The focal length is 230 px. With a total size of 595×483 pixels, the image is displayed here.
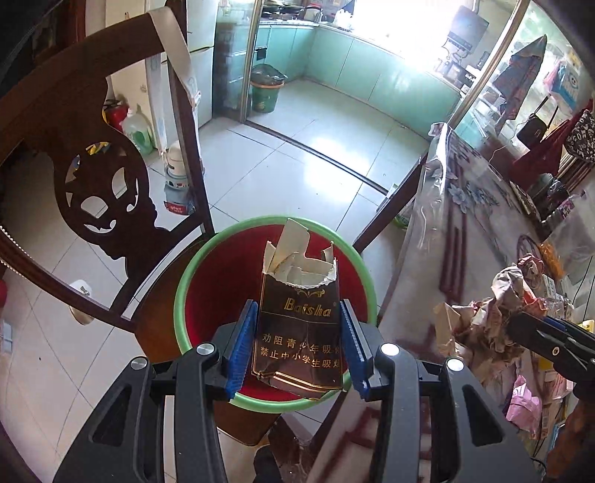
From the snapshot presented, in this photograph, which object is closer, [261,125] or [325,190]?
[325,190]

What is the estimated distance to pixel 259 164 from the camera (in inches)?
50.92

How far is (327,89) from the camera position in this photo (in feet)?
6.968

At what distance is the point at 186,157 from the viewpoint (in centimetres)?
36.8

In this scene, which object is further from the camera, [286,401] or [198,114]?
[198,114]

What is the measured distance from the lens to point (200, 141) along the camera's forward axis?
51.36 inches

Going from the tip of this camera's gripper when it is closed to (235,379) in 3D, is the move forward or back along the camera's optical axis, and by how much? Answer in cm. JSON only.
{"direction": "back", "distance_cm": 6.0}

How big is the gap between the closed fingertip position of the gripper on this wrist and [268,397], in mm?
155

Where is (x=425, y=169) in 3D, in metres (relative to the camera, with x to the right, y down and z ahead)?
(0.269, -0.172, 0.409)

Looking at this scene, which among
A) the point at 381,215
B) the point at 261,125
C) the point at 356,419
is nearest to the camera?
the point at 356,419

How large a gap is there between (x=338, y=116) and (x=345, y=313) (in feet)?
6.965

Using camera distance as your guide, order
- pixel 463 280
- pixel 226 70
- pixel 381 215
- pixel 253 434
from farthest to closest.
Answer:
pixel 226 70
pixel 381 215
pixel 253 434
pixel 463 280

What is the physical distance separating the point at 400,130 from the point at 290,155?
4.608 feet

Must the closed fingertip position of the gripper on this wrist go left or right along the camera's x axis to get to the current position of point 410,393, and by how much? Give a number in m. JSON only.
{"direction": "right", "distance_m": 0.035}

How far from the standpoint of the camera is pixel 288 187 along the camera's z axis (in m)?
1.250

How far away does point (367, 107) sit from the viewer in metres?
2.091

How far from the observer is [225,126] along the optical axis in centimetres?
142.5

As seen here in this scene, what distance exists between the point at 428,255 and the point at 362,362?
22.6 centimetres

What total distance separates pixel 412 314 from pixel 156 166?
1480mm

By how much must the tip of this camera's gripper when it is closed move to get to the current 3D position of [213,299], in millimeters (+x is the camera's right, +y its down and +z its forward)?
(-133, 43, 208)

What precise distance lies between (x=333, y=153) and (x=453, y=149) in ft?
3.760

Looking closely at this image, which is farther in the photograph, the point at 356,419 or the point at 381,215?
the point at 381,215

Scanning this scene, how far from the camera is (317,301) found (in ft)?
0.353

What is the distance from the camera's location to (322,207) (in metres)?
1.228

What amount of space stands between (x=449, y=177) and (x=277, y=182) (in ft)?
3.331

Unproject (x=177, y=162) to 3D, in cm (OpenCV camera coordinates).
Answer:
(-25.3, -18.3, 40.6)

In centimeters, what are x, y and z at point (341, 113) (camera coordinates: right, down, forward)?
(41.4, -128.9, 185.1)
